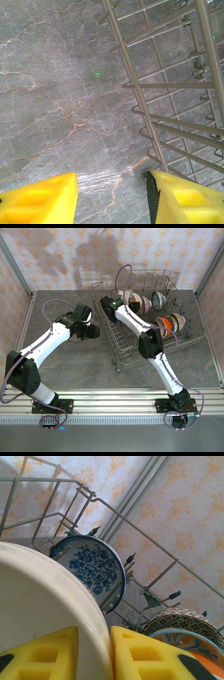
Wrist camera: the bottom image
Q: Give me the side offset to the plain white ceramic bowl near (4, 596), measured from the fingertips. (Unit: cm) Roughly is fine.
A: left: 6 cm
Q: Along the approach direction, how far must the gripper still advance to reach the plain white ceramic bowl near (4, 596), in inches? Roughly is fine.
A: 1 in
